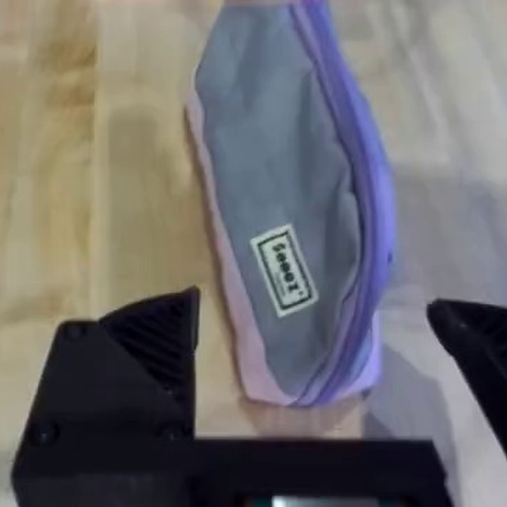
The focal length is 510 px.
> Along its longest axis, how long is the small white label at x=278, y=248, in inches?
About 1.5 in.
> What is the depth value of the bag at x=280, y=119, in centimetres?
About 23.0 cm.
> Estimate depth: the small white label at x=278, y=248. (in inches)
About 8.9 in.
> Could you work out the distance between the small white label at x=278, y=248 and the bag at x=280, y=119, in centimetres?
About 5.8 cm.
